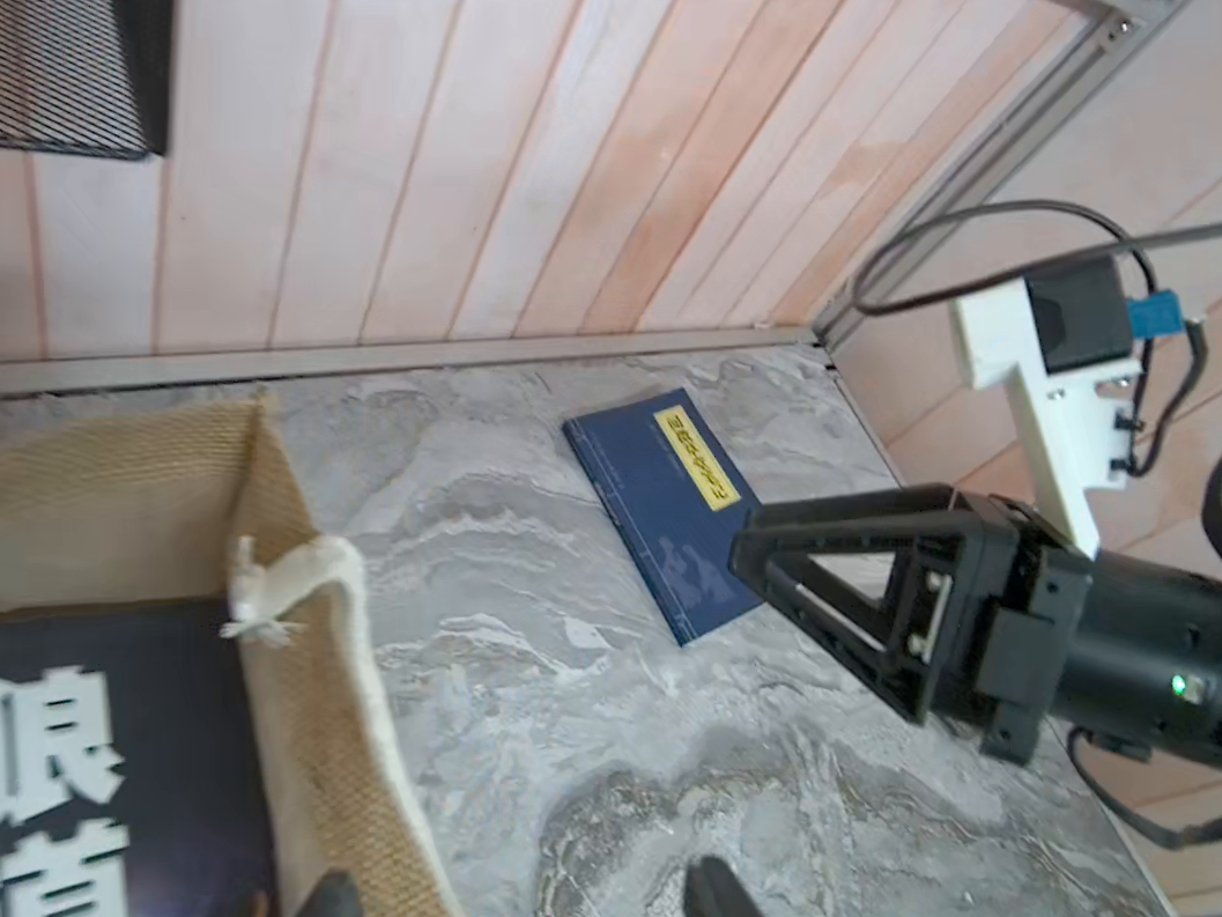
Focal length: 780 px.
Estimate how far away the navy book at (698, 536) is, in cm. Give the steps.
Real size ≈ 17.5 cm
Edges: (626, 405), (741, 615)
Size in the image = √((741 − 626)² + (615 − 405)²) = 239 px
Depth = focal length × real size ÷ size in the image = 780 × 17.5 ÷ 239 = 57.1 cm
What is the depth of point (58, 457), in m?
0.225
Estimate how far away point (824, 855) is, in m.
0.507
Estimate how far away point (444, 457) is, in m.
0.546
